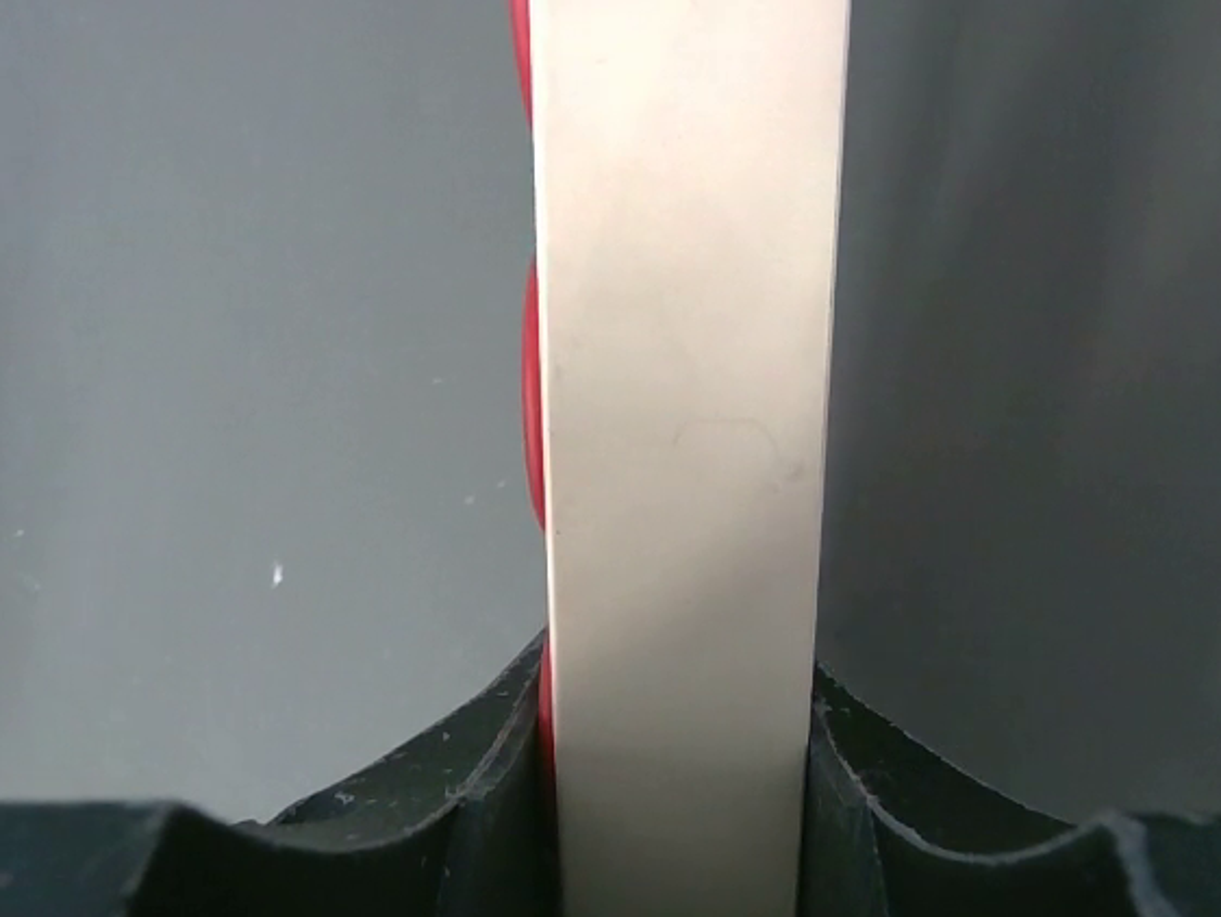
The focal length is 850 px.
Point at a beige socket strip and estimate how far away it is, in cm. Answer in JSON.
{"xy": [687, 114], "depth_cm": 7.7}
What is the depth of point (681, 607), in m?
0.090
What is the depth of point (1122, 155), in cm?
12.0
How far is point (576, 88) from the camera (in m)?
0.076
